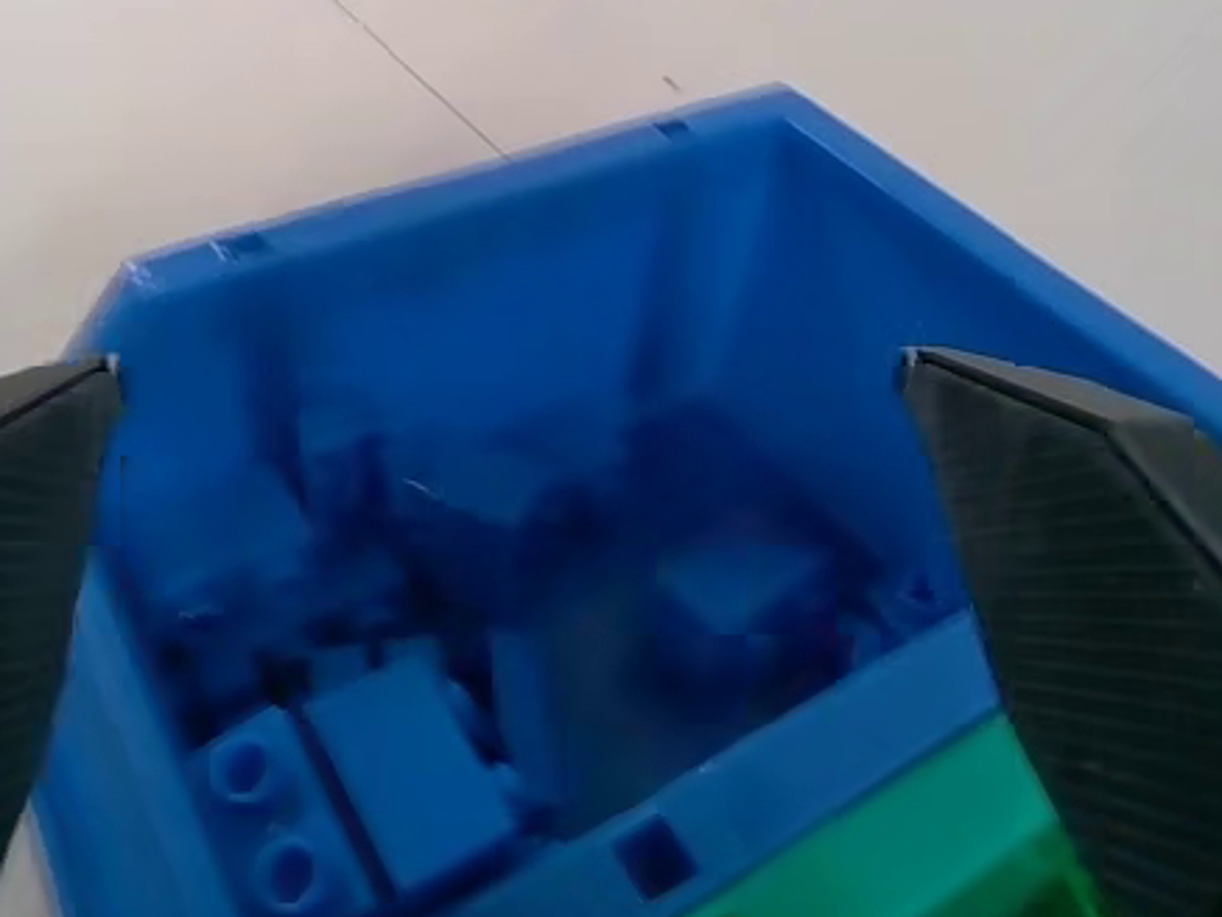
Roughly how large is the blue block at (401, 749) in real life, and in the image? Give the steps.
Actual size ≈ 3.2 cm
Endpoints: (365, 677), (465, 874)
Size in pixels = √((465 − 365)² + (874 − 677)²) = 221 px
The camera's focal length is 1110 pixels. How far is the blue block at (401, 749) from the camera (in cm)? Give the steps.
Distance = focal length × actual size ÷ size in pixels = 1110 × 3.2 ÷ 221 = 16.1 cm
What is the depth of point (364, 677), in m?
0.167
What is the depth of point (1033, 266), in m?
0.186
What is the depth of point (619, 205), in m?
0.209
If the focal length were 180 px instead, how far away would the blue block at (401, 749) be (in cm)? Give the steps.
Distance = focal length × actual size ÷ size in pixels = 180 × 3.2 ÷ 221 = 2.6 cm
